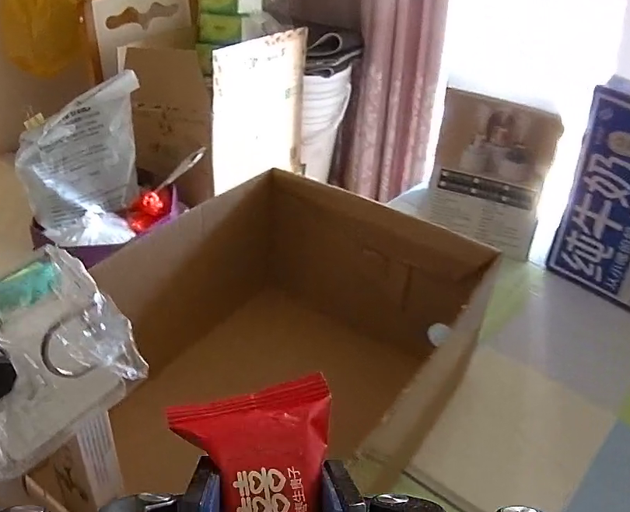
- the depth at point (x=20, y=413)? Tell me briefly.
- About 16.9 centimeters.
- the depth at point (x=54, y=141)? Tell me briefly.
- About 104.7 centimeters.
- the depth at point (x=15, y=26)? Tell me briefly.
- About 129.8 centimeters.
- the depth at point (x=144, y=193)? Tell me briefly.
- About 121.0 centimeters.
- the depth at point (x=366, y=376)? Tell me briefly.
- About 47.6 centimeters.
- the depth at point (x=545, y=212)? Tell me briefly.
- About 61.6 centimeters.
